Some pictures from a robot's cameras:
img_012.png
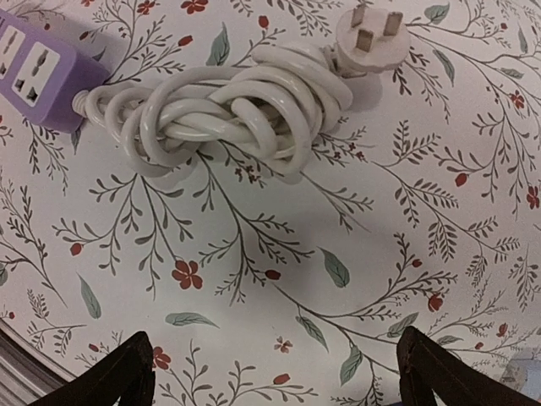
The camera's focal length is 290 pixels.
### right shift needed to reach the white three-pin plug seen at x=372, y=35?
yes

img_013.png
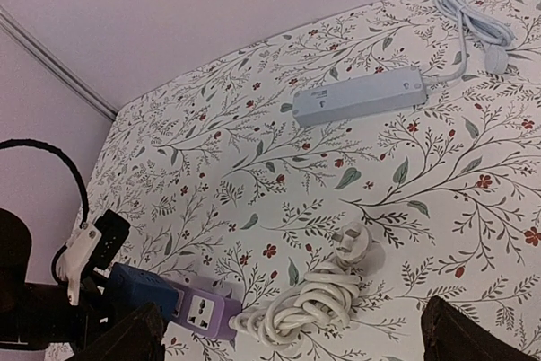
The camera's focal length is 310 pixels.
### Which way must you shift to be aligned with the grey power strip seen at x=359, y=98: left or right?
right

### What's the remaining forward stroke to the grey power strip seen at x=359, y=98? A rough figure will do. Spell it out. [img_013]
twenty-nine centimetres

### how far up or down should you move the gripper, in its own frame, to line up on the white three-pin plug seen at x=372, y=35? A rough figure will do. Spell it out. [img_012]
eleven centimetres up

